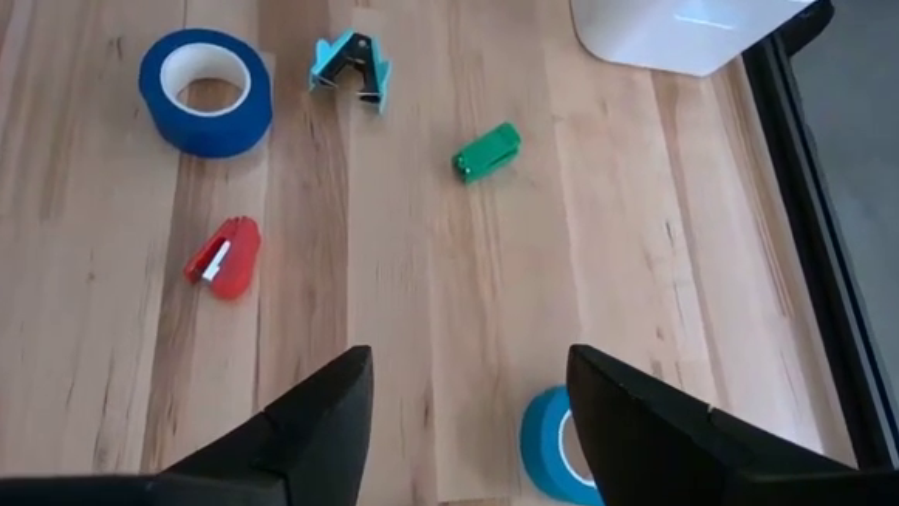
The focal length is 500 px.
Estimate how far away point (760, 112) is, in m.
0.389
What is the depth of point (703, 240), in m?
0.336
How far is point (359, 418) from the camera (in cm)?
9.2
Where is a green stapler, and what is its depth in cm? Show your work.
Pixel: (486, 150)
Edge pixels: (457, 171), (519, 134)
Size in the image = √((519 − 457)² + (171 − 134)²) = 72 px
True size ≈ 4.2 cm
Distance from the camera = focal length × true size / size in the image = 500 × 4.2 / 72 = 29.2 cm
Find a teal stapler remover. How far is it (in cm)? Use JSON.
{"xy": [350, 62], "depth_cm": 28.9}
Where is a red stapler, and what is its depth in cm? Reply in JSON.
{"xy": [223, 257], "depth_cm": 23.6}
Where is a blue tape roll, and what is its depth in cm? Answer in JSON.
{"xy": [205, 93], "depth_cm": 27.4}
